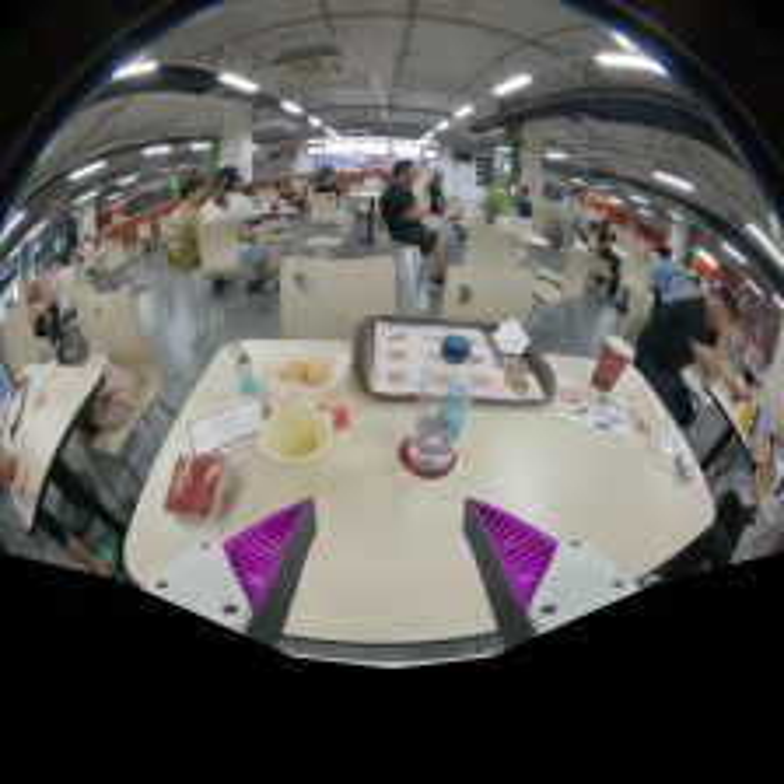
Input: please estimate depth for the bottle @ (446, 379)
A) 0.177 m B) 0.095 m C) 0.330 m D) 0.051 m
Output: C) 0.330 m
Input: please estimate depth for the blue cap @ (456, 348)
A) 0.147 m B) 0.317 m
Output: B) 0.317 m
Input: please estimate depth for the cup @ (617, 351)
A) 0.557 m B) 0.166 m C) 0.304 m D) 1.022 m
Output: A) 0.557 m
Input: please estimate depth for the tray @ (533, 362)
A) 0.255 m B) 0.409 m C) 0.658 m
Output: C) 0.658 m
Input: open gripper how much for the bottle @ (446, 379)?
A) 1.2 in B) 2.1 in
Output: B) 2.1 in
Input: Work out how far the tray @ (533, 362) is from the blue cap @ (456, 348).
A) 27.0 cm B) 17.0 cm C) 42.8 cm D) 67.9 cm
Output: C) 42.8 cm
